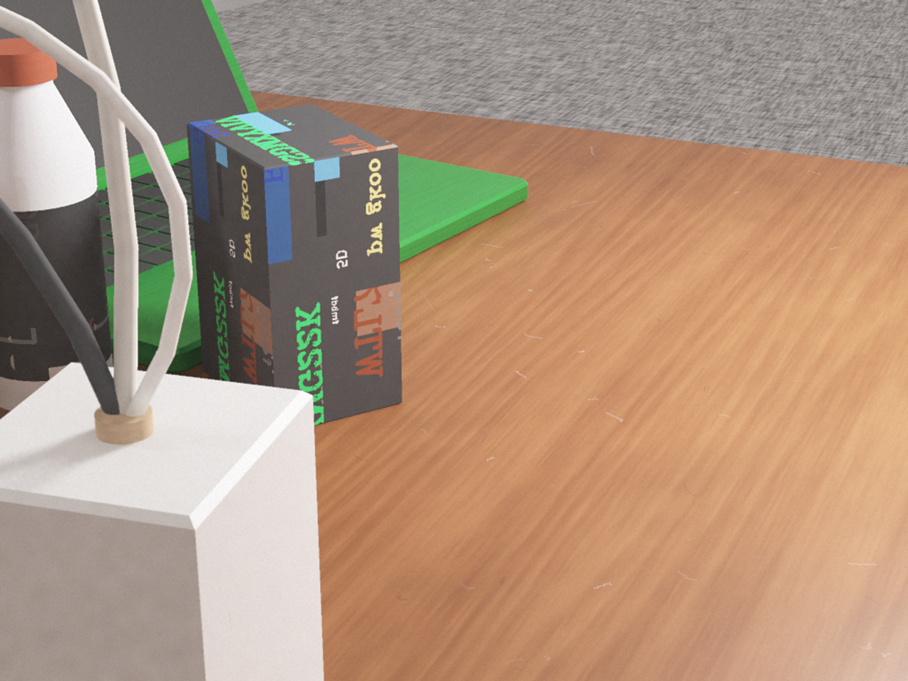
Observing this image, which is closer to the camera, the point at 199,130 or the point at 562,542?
the point at 562,542

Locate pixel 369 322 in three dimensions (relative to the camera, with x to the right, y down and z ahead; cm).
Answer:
(-3.5, -0.8, 69.9)

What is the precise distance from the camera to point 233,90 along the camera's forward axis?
3.488 ft

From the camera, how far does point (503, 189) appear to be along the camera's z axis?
957 millimetres

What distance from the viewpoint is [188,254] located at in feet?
1.188

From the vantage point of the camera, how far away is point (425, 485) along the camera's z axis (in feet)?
2.147

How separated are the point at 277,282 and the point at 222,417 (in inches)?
11.10

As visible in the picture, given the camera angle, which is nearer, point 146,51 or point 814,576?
point 814,576

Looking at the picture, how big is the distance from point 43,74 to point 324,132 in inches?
4.51

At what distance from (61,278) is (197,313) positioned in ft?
0.329

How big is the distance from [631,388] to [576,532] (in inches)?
5.15

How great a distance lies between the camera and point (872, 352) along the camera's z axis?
77.3cm

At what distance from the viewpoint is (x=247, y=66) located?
3.809 metres

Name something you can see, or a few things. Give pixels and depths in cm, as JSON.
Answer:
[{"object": "box", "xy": [299, 256], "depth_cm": 67.1}]

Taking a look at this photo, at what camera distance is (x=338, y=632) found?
22.00 inches

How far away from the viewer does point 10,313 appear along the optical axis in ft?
2.290

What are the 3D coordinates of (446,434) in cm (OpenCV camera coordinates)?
(-0.3, 3.9, 69.6)

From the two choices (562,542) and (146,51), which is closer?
(562,542)
